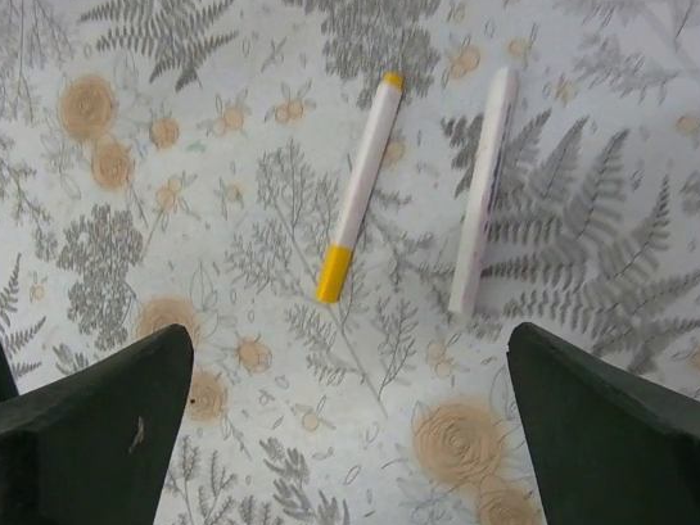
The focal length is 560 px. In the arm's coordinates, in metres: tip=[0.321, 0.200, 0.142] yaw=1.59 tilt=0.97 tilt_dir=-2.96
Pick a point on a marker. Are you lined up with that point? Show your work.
Marker: pixel (389, 89)
Spot straight below the gripper: (415, 322)
Error right in the picture ≈ -0.010 m
Error up in the picture ≈ 0.119 m
Picture right, in the arm's axes = (cos(yaw), sin(yaw)) = (cos(1.59), sin(1.59)) = (-0.019, 1.000)
Picture up, in the arm's axes = (-sin(yaw), cos(yaw)) = (-1.000, -0.019)
Move = error right · picture right + error up · picture up = -0.010 · (-0.019, 1.000) + 0.119 · (-1.000, -0.019) = (-0.119, -0.012) m
New position = tip + move = (0.321, 0.200) + (-0.119, -0.012) = (0.202, 0.188) m
Length of the move = √((-0.119)² + (-0.012)²) = 0.120 m
Lined up (within 0.02 m)? 0.120 ≥ 0.02, so no
